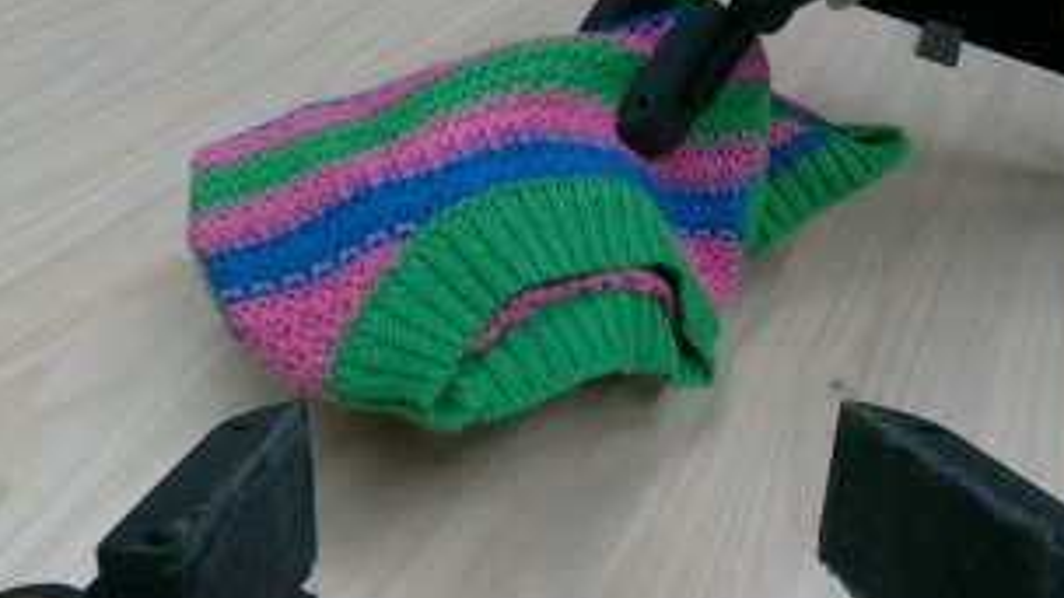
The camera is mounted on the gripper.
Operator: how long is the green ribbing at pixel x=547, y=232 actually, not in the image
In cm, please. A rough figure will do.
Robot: approximately 8 cm
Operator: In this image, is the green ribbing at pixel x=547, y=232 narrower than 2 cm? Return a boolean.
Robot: false
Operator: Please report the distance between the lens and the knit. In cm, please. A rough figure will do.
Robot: approximately 16 cm
